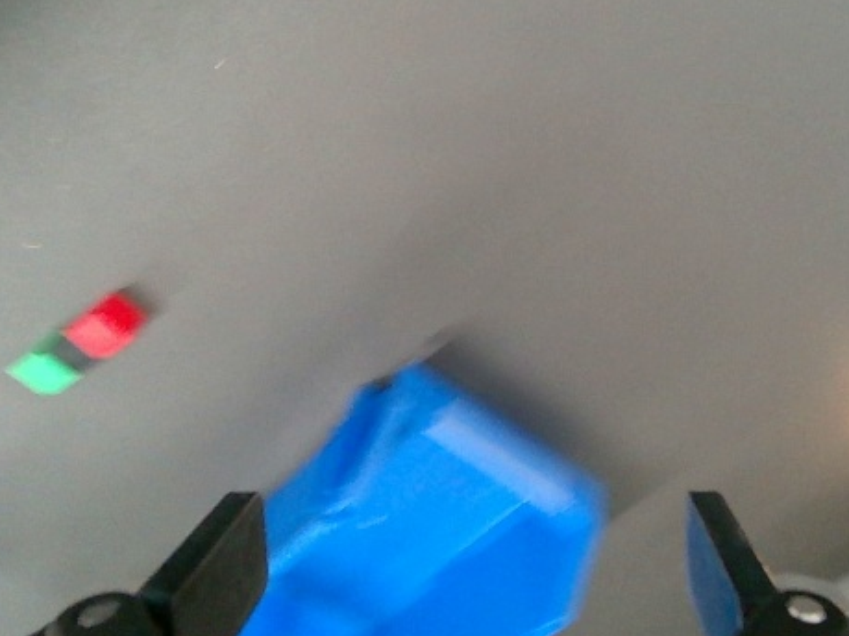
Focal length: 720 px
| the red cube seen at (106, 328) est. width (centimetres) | 5.5 |
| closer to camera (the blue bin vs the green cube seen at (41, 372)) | green cube |
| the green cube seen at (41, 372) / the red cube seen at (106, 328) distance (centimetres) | 9.1 |
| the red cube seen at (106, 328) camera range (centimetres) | 58.5 |
